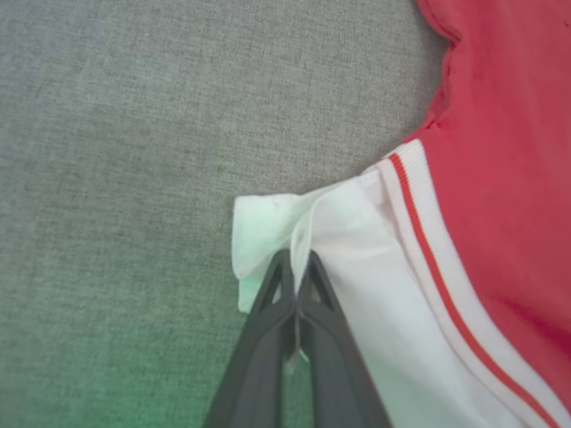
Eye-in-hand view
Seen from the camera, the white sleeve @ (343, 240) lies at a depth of 0.107 meters.
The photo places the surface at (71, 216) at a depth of 0.100 meters.
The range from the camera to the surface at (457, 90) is 0.128 meters.
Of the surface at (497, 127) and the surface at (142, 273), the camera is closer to the surface at (142, 273).
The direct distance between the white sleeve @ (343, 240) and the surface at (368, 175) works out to 0.024 meters.
